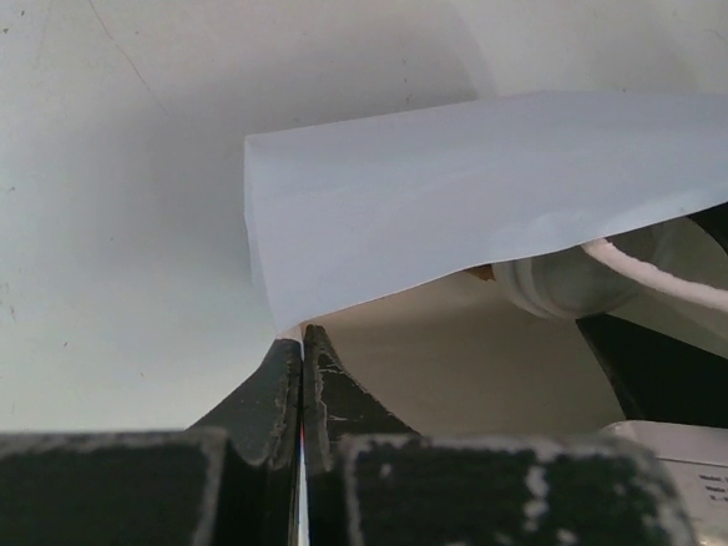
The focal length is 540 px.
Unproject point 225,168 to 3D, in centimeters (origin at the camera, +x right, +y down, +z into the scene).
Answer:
(-10.2, -7.6, 38.5)

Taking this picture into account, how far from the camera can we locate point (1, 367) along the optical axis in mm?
337

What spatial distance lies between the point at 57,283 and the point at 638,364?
34.6cm

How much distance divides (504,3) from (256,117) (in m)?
0.23

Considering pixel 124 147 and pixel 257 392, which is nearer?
pixel 257 392

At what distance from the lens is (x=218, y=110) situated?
39.1 centimetres

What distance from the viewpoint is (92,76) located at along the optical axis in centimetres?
37.7

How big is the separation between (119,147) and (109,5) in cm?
11.4

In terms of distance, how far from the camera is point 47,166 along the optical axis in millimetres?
362

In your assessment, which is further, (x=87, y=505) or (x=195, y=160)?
(x=195, y=160)

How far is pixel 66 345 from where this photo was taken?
34.7cm

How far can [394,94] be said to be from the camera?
0.42m

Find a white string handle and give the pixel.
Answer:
(701,291)

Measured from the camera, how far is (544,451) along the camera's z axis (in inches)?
1.36

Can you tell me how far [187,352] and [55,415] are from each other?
9.7 cm

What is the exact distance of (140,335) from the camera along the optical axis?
357 mm

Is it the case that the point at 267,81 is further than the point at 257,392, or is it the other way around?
the point at 267,81

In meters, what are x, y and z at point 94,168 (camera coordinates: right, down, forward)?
(-0.195, -0.075, 0.368)
